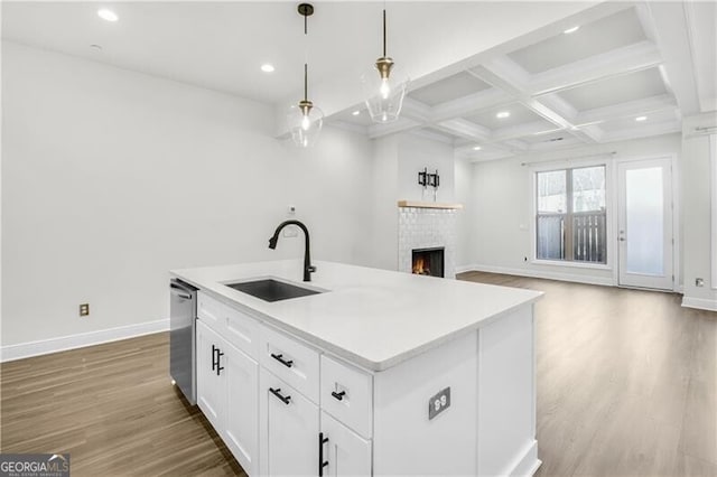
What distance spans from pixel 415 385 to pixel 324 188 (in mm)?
4283

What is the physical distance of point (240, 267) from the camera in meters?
2.66

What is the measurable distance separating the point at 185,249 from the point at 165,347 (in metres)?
1.11

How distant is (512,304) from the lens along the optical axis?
1431 millimetres

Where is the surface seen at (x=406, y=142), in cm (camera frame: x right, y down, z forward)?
(78, -156, 555)

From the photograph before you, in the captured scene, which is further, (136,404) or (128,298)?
(128,298)

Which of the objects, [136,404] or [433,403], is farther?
[136,404]

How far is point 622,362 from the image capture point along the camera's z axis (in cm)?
284

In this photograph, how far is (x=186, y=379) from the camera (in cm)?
215

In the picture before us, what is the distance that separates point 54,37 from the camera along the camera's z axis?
2.89 m

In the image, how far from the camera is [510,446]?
4.88 feet

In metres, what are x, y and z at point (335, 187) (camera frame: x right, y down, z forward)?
(-0.35, -0.78, 5.22)

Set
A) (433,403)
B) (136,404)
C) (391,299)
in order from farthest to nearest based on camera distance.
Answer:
(136,404)
(391,299)
(433,403)

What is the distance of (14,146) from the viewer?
9.70ft

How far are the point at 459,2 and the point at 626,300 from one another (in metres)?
4.94

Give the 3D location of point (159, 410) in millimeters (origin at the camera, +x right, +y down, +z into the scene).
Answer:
(-1268, 1097, 2170)

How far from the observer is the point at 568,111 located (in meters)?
4.83

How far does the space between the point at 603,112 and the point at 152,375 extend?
6.20 meters

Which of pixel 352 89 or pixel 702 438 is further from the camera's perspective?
pixel 352 89

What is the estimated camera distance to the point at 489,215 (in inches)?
314

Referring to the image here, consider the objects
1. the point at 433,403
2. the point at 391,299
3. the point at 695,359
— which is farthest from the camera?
the point at 695,359

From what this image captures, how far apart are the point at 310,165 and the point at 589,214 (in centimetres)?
541

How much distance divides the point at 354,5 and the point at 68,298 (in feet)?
11.9
